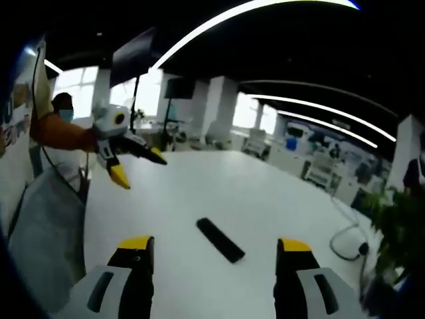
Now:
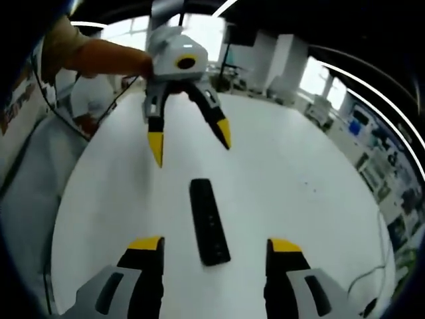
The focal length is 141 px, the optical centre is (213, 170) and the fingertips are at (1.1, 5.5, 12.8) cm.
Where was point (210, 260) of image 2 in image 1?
[234, 257]
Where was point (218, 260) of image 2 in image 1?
[238, 255]
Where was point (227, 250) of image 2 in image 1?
[239, 248]
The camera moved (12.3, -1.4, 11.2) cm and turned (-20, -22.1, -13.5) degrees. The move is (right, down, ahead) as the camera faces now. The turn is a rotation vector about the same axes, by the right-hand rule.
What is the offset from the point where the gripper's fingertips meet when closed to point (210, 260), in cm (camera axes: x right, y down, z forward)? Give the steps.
Match in image 1: (234, 257)
Lens distortion: large, but it mostly cancels out here
With the camera's turn undone = (234, 257) rotated by (20, 22.1, 13.5) degrees = (272, 213)
Parallax in x = 272 − 210 = 62 px
Pixels from centre = 272 − 213 = 59 px
Depth = (focal length × move right − pixels from centre × move ahead) ÷ parallax = (141 × 12.3 − 59 × 11.2) ÷ 62 = (1734.3 − 660.8) ÷ 62 = 1073.5 ÷ 62 = 17.3 cm
Right of the camera ≈ -0.4 cm
Down from the camera ≈ 13.1 cm
Offset = (right, down, depth) − fingertips = (-0.4, 13.1, 17.3) − (1.1, 5.5, 12.8) = (-1.5, 7.6, 4.5) cm
Between the fingers? no
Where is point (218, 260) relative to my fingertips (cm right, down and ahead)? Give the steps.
Match in image 1: (238, 255)
Lens distortion: large, but it mostly cancels out here
With the camera's turn undone = (238, 255) rotated by (20, 22.1, 13.5) degrees = (277, 213)
Parallax in x = 277 − 218 = 59 px
Pixels from centre = 277 − 213 = 64 px
Depth = (focal length × move right − pixels from centre × move ahead) ÷ parallax = (141 × 12.3 − 64 × 11.2) ÷ 59 = (1734.3 − 716.8) ÷ 59 = 1017.5 ÷ 59 = 17.2 cm
Right of the camera ≈ 0.7 cm
Down from the camera ≈ 13.1 cm
Offset = (right, down, depth) − fingertips = (0.7, 13.1, 17.2) − (1.1, 5.5, 12.8) = (-0.4, 7.6, 4.4) cm
Between the fingers? no
